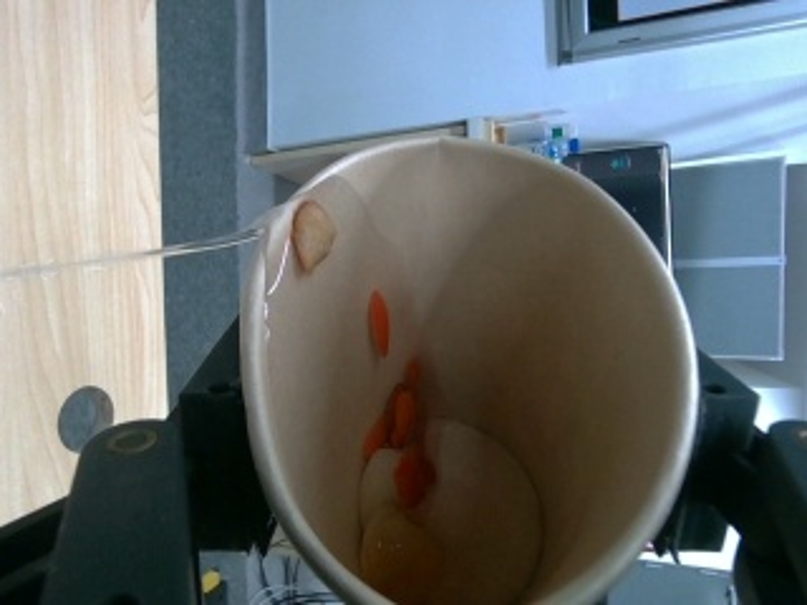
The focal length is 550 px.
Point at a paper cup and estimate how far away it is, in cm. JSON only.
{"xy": [566, 291], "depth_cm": 9.9}
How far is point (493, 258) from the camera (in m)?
0.113
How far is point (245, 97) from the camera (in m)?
1.609
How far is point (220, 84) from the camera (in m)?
1.526
